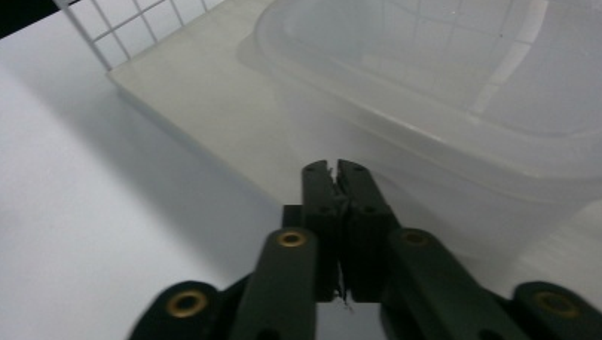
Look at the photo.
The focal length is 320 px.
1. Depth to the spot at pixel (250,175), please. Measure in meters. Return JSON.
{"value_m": 0.166}
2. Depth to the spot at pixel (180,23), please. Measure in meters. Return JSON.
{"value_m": 0.278}
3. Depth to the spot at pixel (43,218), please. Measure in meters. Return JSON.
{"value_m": 0.181}
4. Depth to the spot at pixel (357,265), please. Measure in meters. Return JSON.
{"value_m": 0.078}
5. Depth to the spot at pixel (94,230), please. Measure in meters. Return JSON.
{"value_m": 0.172}
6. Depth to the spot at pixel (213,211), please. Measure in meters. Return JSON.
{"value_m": 0.170}
